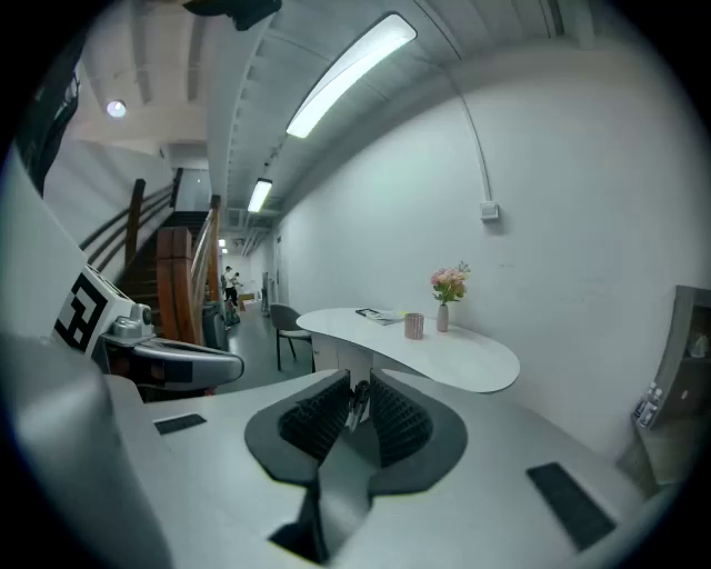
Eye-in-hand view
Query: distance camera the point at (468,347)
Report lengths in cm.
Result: About 58.7 cm from the camera.
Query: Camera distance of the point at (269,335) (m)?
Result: 2.536 m.
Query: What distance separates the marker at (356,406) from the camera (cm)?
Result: Close to 9.7 cm.
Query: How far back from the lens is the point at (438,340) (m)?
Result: 0.680 m, roughly.
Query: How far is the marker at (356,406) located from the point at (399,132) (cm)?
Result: I'd say 163.2 cm.
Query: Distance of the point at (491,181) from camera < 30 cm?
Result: No.
